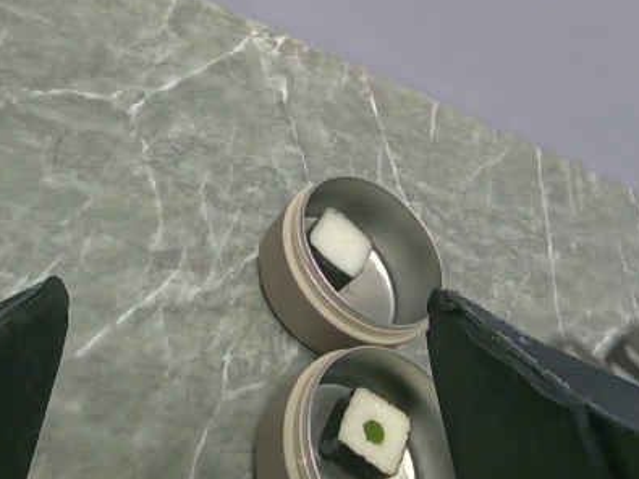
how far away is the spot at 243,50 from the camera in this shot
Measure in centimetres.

Approximately 52.3 cm

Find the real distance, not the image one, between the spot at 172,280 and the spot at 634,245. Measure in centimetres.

Approximately 56.5 cm

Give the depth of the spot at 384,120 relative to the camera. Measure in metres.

Approximately 0.584 m

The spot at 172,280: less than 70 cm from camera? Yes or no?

Yes

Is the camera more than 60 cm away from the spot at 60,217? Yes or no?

No

